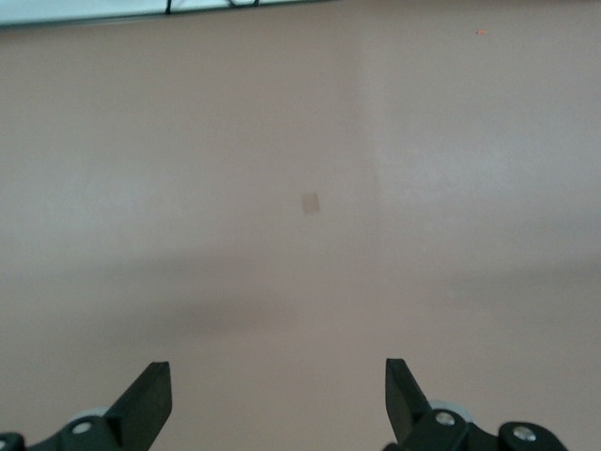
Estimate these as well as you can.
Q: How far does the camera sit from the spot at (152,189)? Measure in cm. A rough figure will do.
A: about 53 centimetres
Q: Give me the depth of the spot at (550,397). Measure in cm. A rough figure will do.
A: about 54 centimetres
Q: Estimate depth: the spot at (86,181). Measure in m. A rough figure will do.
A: about 0.53 metres
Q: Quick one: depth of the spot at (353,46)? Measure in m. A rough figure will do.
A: about 0.51 metres
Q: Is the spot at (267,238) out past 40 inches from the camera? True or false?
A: false
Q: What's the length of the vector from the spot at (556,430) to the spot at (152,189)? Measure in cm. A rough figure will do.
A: about 70 centimetres
